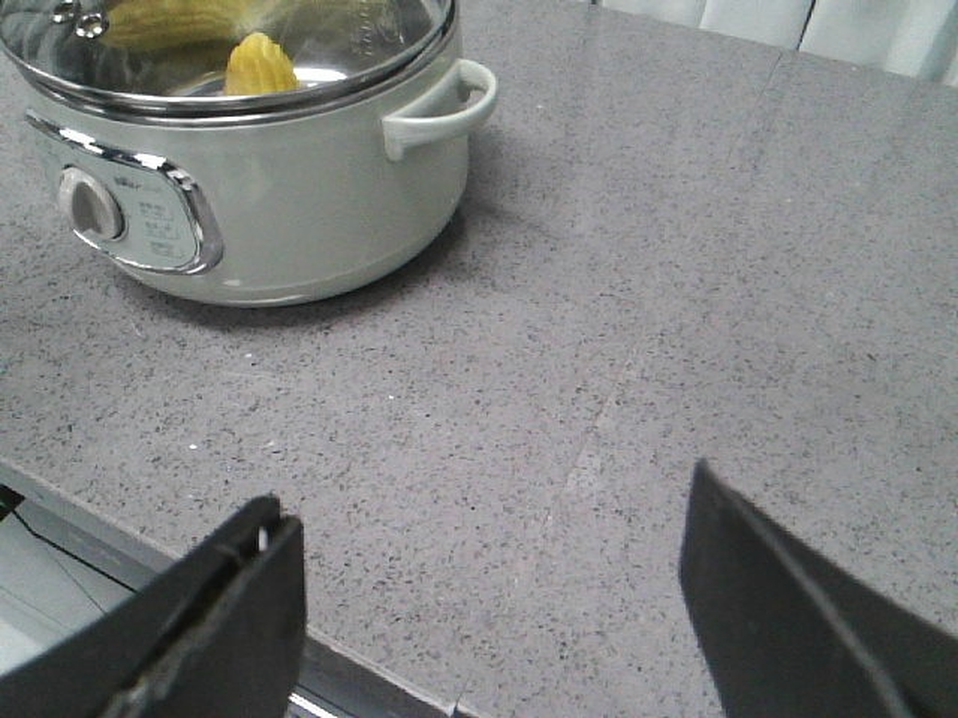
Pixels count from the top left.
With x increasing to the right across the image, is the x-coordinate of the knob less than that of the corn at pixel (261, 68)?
yes

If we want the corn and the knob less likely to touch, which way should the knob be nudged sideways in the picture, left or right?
left

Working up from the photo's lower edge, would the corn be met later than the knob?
yes

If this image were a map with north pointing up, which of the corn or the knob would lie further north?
the corn

